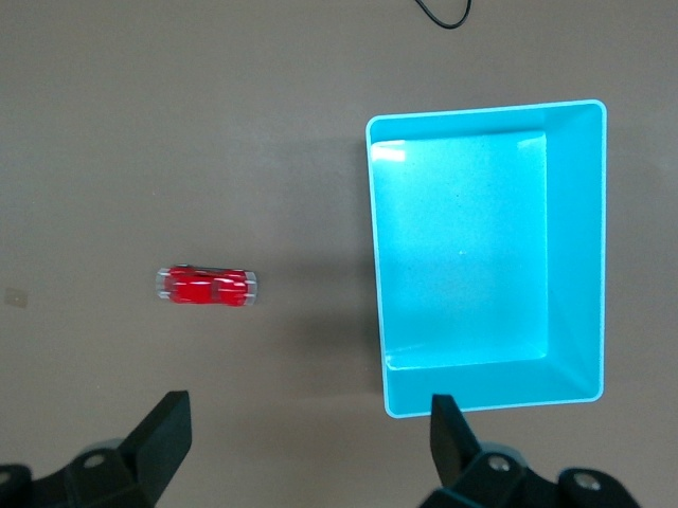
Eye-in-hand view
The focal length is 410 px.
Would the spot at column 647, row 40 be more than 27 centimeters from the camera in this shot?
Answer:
Yes.
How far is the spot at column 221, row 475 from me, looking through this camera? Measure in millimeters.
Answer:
555 millimeters.
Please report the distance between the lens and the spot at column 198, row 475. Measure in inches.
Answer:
21.8 inches.
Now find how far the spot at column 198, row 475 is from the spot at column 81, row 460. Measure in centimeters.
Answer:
52.9 centimeters.
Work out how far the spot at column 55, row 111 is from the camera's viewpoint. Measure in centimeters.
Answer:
49.8 centimeters.
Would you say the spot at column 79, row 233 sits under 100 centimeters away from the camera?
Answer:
Yes.
